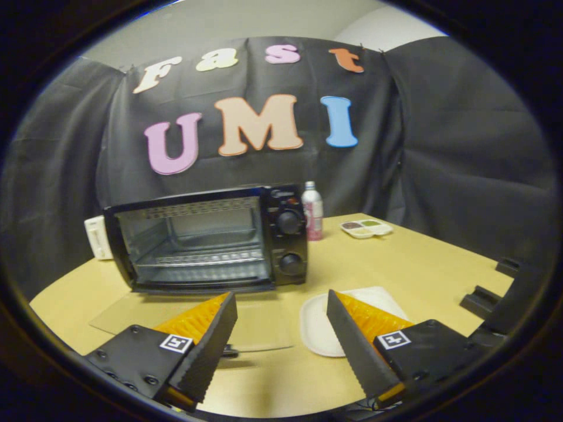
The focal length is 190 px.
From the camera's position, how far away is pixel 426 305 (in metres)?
0.20

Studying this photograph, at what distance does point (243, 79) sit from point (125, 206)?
2.743ft

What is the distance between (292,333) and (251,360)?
7.6cm

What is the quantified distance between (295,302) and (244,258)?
139mm

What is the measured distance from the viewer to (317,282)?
0.35 meters

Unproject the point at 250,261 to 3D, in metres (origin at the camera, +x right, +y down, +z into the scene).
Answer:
(-0.062, 0.112, 0.361)

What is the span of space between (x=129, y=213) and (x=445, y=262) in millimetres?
640

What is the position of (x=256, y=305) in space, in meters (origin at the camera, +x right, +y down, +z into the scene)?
(-0.044, 0.188, 0.294)

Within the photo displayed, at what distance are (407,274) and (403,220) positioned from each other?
0.73 metres

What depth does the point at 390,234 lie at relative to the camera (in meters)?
0.56

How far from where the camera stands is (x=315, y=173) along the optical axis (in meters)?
0.81

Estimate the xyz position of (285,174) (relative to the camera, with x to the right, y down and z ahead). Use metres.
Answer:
(0.016, -0.177, 0.794)

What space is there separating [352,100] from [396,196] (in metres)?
0.62

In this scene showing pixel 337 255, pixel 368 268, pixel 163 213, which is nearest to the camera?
pixel 163 213

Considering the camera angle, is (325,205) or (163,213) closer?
(163,213)

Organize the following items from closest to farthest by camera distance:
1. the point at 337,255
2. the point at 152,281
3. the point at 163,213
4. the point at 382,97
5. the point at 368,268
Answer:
the point at 163,213, the point at 152,281, the point at 368,268, the point at 337,255, the point at 382,97

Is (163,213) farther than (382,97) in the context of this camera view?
No

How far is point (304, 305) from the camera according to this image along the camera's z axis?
0.874 feet

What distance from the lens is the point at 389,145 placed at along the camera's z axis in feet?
2.66

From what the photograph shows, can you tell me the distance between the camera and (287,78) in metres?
0.70

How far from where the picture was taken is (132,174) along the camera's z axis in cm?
72.6

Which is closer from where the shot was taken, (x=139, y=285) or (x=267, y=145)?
(x=139, y=285)

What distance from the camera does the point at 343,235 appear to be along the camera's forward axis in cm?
61.7
